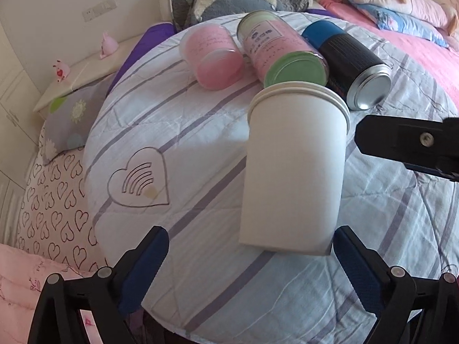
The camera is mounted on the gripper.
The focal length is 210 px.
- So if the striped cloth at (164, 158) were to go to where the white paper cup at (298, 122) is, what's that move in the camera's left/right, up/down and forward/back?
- Right 10.3 cm / up 1.6 cm / back 6.8 cm.
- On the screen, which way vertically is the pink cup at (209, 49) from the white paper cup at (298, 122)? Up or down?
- Up.
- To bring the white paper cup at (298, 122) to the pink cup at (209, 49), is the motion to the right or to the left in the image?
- Left.
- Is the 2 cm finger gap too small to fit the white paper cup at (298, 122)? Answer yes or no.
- Yes.
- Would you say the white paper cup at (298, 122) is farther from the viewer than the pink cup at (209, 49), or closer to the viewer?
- Closer.
